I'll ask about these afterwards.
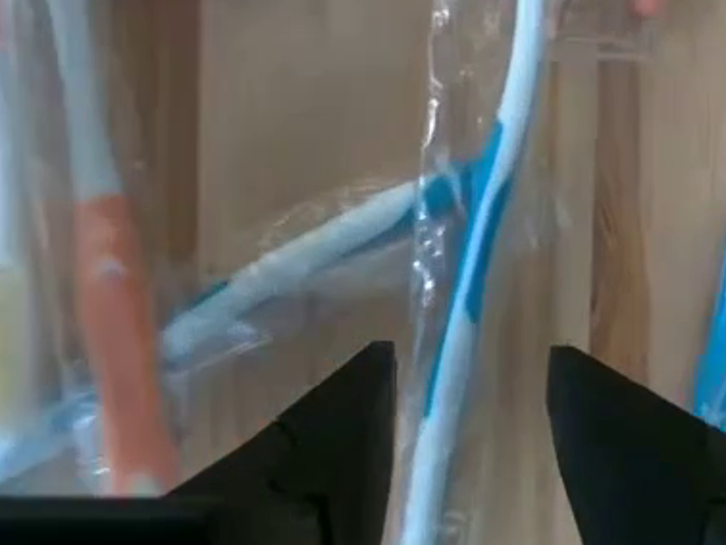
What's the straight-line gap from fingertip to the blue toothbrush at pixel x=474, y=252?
From the end effector fingertips to the blue toothbrush at pixel x=474, y=252 it is 33 mm.

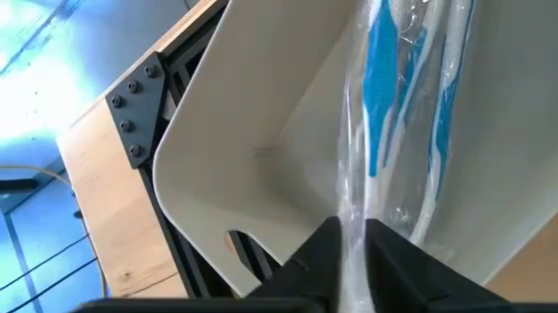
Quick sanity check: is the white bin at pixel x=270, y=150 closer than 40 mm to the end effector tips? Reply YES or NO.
NO.

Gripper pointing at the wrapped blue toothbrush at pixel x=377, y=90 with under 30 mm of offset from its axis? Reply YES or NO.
NO.

